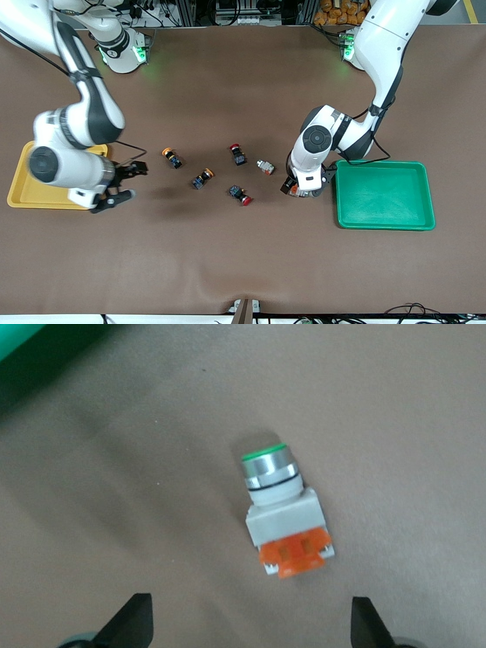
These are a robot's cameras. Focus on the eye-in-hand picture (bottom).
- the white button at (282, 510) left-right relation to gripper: right
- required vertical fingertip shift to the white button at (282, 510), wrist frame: 5cm up
